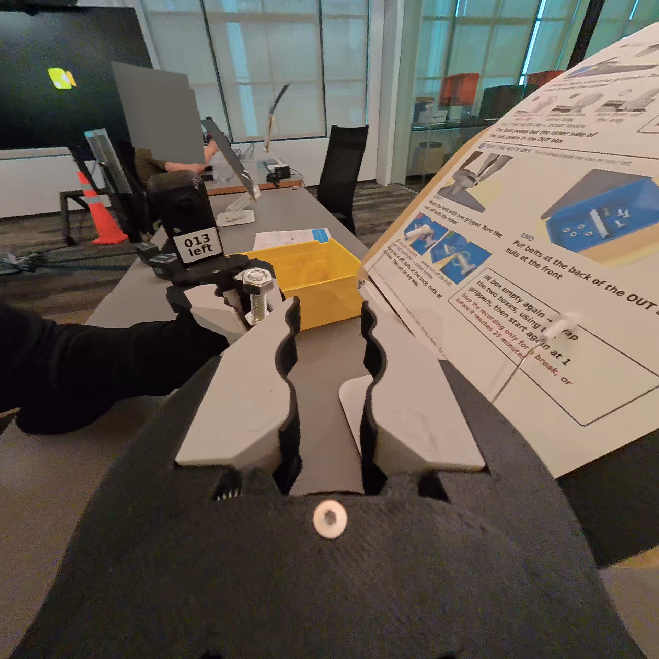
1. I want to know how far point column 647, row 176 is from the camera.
0.6 feet
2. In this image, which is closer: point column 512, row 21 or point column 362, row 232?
point column 362, row 232
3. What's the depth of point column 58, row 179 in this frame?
12.8 feet
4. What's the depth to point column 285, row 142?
14.5 feet
